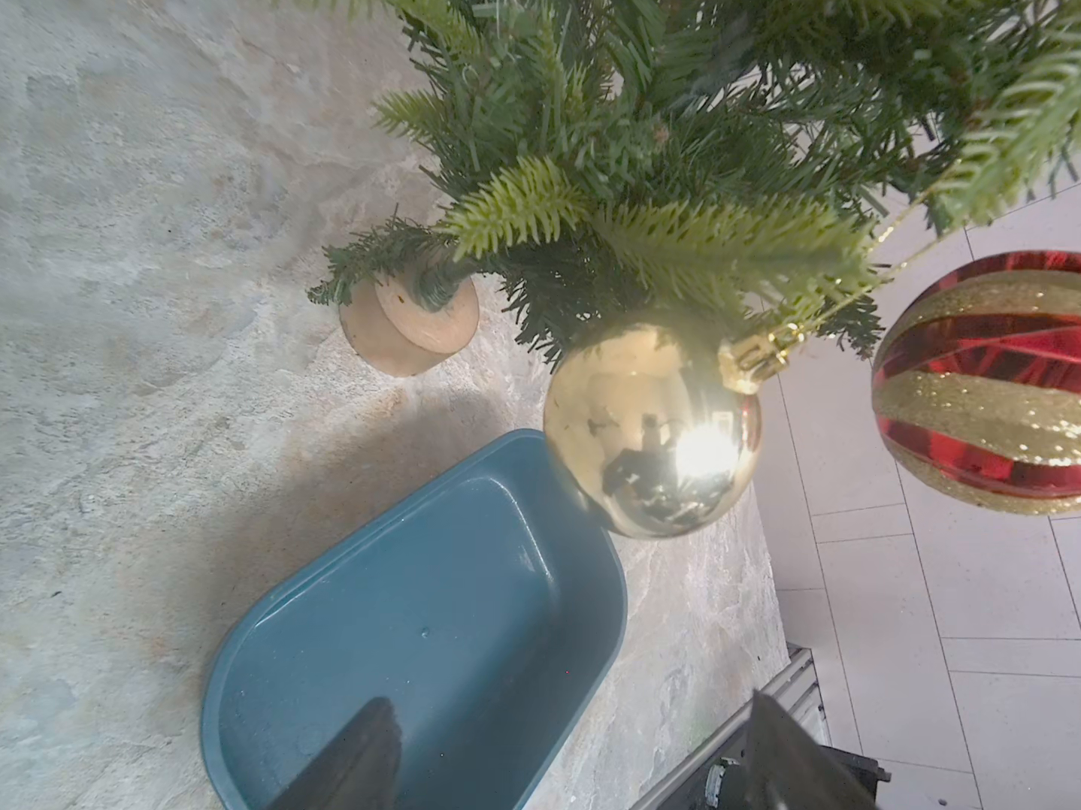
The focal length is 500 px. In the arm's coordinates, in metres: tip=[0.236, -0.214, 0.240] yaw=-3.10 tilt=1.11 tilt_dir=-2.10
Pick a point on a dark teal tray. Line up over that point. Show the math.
Dark teal tray: at (264, 733)
Where the gripper would land: (228, 671)
Error right in the picture ≈ 0.023 m
Error up in the picture ≈ -0.027 m
Picture right, in the arm's axes = (cos(yaw), sin(yaw)) = (cos(-3.10), sin(-3.10)) = (-0.999, -0.042)
Picture up, in the arm's axes = (-sin(yaw), cos(yaw)) = (0.042, -0.999)
Move = error right × picture right + error up × picture up = 0.023 × (-0.999, -0.042) + (-0.027) × (0.042, -0.999) = (-0.024, 0.026) m
Target = tip + move = (0.236, -0.214) + (-0.024, 0.026) = (0.212, -0.188) m
Length of the move = √((-0.024)² + 0.026²) = 0.035 m
Lined up before the move (within 0.02 m)? 0.035 ≥ 0.02, so no
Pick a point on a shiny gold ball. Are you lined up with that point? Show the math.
Shiny gold ball: at (652, 429)
Where the gripper would land: (228, 671)
Error right in the picture ≈ 0.013 m
Error up in the picture ≈ 0.053 m
Picture right, in the arm's axes = (cos(yaw), sin(yaw)) = (cos(-3.10), sin(-3.10)) = (-0.999, -0.042)
Picture up, in the arm's axes = (-sin(yaw), cos(yaw)) = (0.042, -0.999)
Move = error right × picture right + error up × picture up = 0.013 × (-0.999, -0.042) + 0.053 × (0.042, -0.999) = (-0.011, -0.053) m
Target = tip + move = (0.236, -0.214) + (-0.011, -0.053) = (0.225, -0.267) m
Length of the move = √((-0.011)² + (-0.053)²) = 0.054 m
Lined up (within 0.02 m)? 0.054 ≥ 0.02, so no
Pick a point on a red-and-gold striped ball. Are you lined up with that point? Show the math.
Red-and-gold striped ball: at (1034, 381)
Where the gripper would land: (228, 671)
Error right in the picture ≈ 0.096 m
Error up in the picture ≈ 0.072 m
Picture right, in the arm's axes = (cos(yaw), sin(yaw)) = (cos(-3.10), sin(-3.10)) = (-0.999, -0.042)
Picture up, in the arm's axes = (-sin(yaw), cos(yaw)) = (0.042, -0.999)
Move = error right × picture right + error up × picture up = 0.096 × (-0.999, -0.042) + 0.072 × (0.042, -0.999) = (-0.093, -0.076) m
Target = tip + move = (0.236, -0.214) + (-0.093, -0.076) = (0.143, -0.290) m
Length of the move = √((-0.093)² + (-0.076)²) = 0.120 m
Lined up (within 0.02 m)? 0.120 ≥ 0.02, so no
